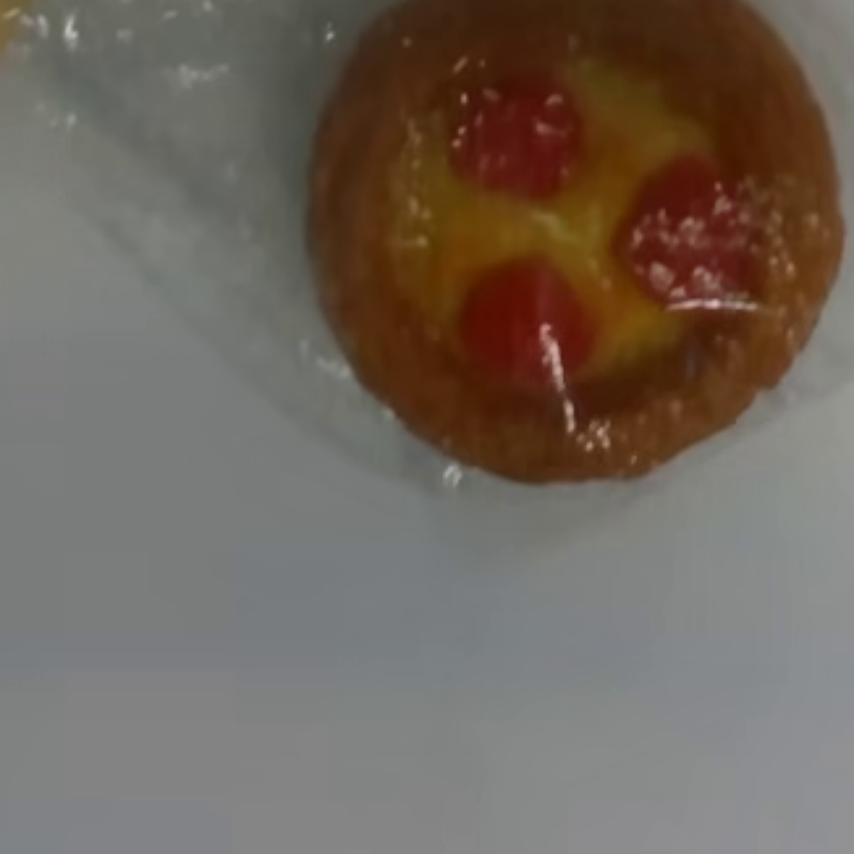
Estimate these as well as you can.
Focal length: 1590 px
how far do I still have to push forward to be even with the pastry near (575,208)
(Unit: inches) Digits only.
3.8

